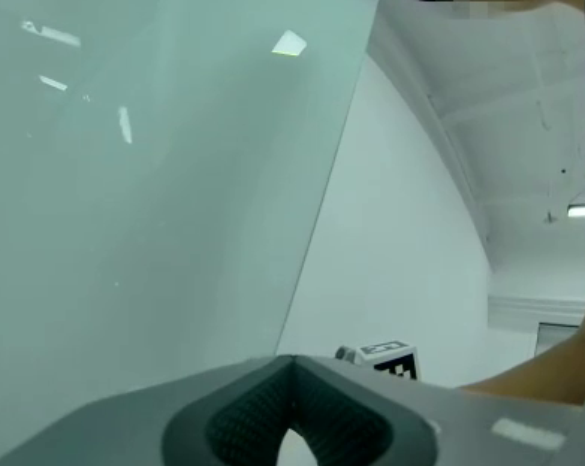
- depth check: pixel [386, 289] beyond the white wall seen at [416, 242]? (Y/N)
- N.
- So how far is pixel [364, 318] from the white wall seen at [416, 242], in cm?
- I get 47.0 cm.
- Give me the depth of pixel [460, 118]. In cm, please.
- Looks like 150.9 cm.
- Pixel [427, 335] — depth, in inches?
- Estimated at 38.5 in.
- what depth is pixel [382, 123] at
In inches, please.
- Maybe 35.8 in.
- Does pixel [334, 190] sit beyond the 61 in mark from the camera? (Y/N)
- N.
